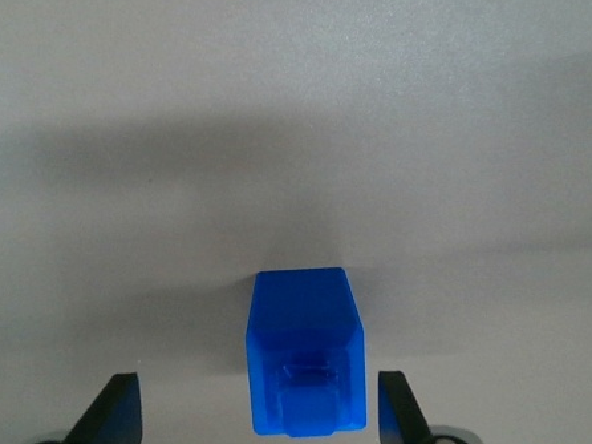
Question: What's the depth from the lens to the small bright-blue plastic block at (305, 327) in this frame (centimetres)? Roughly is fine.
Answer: 19 cm

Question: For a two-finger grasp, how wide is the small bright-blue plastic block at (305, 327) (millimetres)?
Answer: 44 mm

